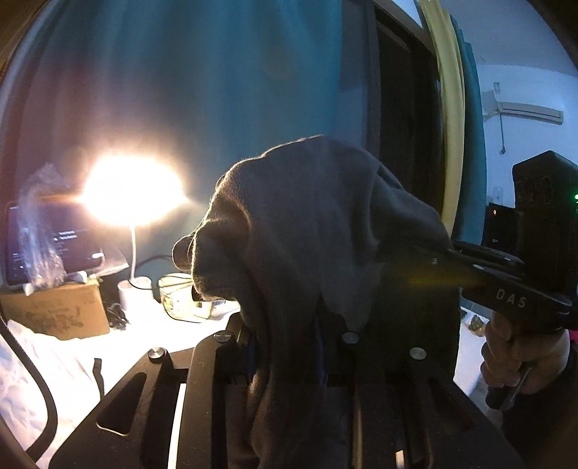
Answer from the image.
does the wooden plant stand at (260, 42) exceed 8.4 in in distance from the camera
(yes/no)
I'd need a view that shows the wooden plant stand, and this one doesn't.
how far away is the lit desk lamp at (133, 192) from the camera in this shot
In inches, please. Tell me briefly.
Somewhere near 12.2 in.
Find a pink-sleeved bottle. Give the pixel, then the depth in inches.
This image doesn't seem to have a pink-sleeved bottle in it.
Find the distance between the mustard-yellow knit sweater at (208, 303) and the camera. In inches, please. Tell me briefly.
The camera can't see the mustard-yellow knit sweater from here.
